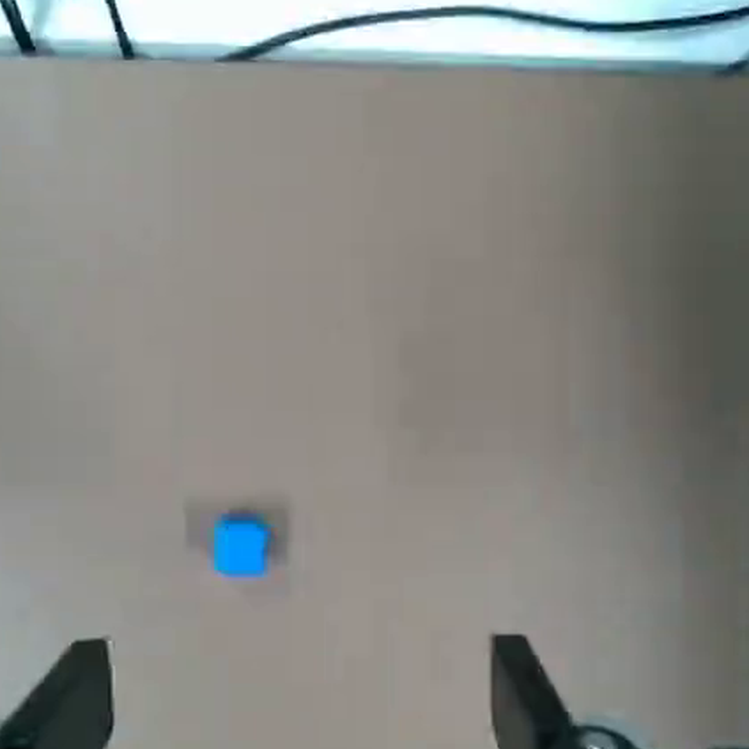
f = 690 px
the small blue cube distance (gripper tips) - 6 in.
